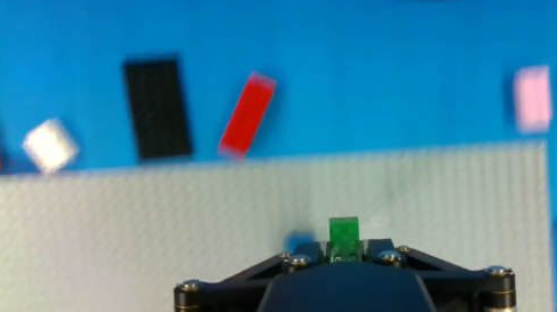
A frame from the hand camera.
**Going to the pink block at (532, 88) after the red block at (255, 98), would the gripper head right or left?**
right

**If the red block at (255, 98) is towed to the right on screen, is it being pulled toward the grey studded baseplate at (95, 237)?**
no

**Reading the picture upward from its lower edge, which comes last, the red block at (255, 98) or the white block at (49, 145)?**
the red block

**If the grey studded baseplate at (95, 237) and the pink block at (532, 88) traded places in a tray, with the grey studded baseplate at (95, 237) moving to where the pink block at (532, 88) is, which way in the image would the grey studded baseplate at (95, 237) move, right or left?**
right

